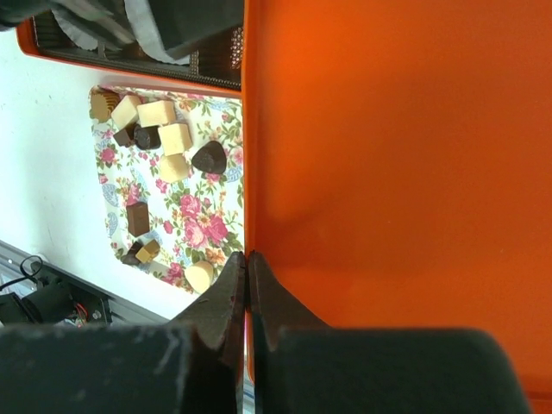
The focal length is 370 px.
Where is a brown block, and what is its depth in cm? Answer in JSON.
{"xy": [138, 219], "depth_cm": 41.5}
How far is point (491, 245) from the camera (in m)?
0.143
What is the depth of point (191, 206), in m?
0.383
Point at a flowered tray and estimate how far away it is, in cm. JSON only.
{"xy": [194, 206], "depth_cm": 37.9}
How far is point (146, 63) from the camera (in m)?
0.310
